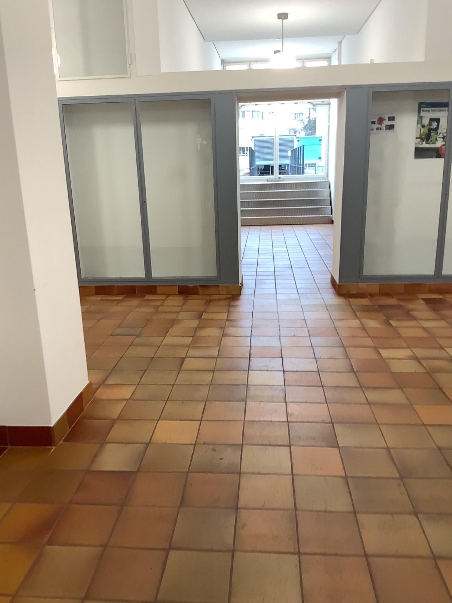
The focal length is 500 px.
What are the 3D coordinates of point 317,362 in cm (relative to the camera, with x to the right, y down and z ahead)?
(69, 51, 374)

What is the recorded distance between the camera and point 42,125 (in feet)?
8.42

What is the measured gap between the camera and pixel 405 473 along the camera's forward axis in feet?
7.86

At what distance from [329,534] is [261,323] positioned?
277cm

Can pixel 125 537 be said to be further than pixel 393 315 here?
No

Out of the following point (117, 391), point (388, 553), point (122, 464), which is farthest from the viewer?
point (117, 391)

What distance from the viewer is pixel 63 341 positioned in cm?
283

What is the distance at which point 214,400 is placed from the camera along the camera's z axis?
3.19m

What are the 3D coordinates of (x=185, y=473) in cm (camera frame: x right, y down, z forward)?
(-19, 87, 244)

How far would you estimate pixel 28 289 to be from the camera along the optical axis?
2.50 meters

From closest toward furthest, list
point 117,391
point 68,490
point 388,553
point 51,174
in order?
point 388,553
point 68,490
point 51,174
point 117,391

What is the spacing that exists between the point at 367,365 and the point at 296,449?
4.23ft

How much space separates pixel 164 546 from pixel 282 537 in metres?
0.47

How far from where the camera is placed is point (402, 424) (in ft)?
9.30

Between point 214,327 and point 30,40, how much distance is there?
279 centimetres

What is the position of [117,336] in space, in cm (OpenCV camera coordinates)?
(-95, 37, 442)

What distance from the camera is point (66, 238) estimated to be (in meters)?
2.84

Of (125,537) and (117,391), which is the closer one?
(125,537)

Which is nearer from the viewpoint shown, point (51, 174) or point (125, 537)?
point (125, 537)

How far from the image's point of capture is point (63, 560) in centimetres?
192

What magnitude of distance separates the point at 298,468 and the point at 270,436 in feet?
1.09

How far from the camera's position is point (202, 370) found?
3672 millimetres

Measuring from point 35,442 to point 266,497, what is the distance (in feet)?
4.24
